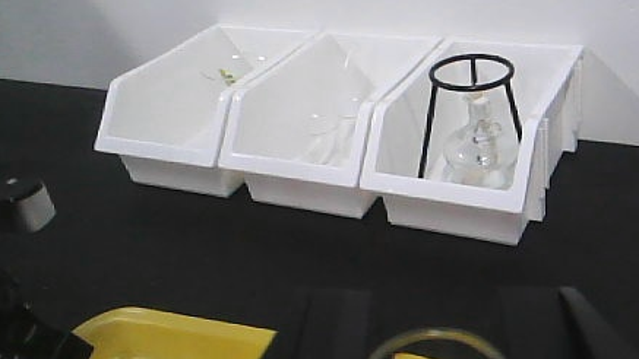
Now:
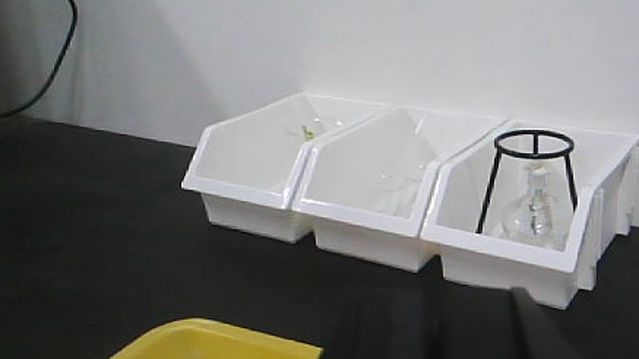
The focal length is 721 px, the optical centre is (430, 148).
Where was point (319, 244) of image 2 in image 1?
[254, 197]
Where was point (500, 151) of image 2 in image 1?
[436, 84]
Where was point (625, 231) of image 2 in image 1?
[572, 147]
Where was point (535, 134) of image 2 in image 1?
[473, 59]
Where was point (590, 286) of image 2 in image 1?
[539, 217]
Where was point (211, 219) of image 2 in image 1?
[133, 178]
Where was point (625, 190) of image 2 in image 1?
[569, 107]
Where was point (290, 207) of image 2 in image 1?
[217, 164]
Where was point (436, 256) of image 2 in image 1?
[379, 198]
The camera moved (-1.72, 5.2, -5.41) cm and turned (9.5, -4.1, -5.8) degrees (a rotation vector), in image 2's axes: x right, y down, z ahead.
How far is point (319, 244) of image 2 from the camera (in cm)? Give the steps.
Match in image 1: (254, 197)
Lens distortion: small
Without the rotation = (254, 197) rotated by (-9.5, 4.1, 5.8) degrees = (294, 302)
Disparity in y = 302 - 244 = 58 px
Pixels from centre = 302 - 148 = 154 px
Depth = (focal length * move down - pixels from centre * move ahead) / disparity = (721 * 5.2 - 154 * (-5.41)) / 58 = (3749.2 - (-833.14)) / 58 = 4582.34 / 58 = 79.0 cm
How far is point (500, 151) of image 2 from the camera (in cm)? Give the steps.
Match in image 1: (436, 84)
Lens distortion: small
Without the rotation = (436, 84) rotated by (-9.5, 4.1, 5.8) degrees = (488, 207)
Disparity in y = 207 - 151 = 56 px
Pixels from centre = 207 - 148 = 59 px
Depth = (focal length * move down - pixels from centre * move ahead) / disparity = (721 * 5.2 - 59 * (-5.41)) / 56 = (3749.2 - (-319.19)) / 56 = 4068.39 / 56 = 72.6 cm
